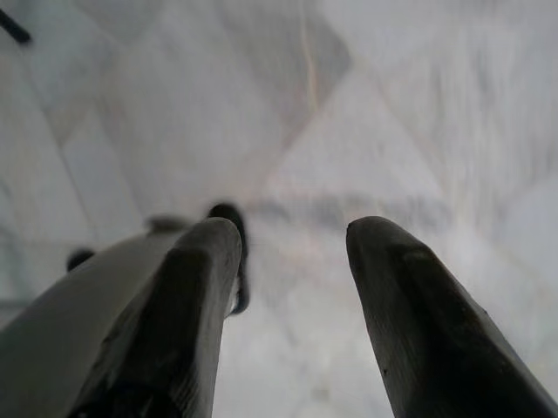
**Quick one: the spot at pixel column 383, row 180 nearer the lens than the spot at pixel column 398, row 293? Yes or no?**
No

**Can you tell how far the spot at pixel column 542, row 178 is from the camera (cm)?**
About 64.0 cm

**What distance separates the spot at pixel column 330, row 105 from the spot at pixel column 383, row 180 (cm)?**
About 16.4 cm

